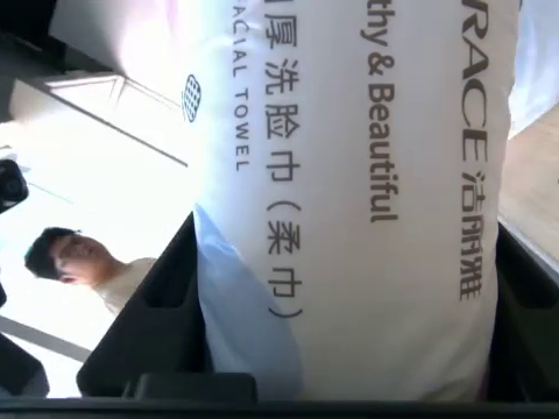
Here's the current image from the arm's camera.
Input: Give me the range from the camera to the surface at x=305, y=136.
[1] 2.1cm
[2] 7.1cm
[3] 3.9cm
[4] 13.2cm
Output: 2
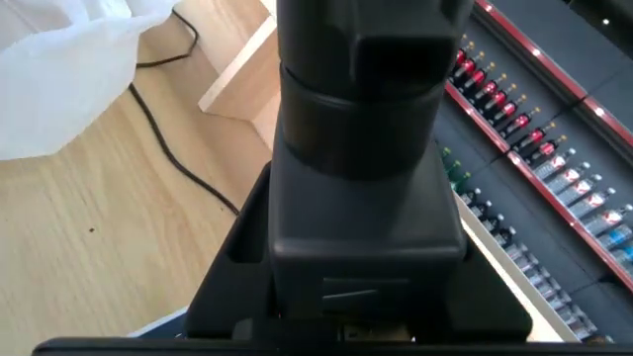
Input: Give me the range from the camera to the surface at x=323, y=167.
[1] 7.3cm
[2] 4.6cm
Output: 1
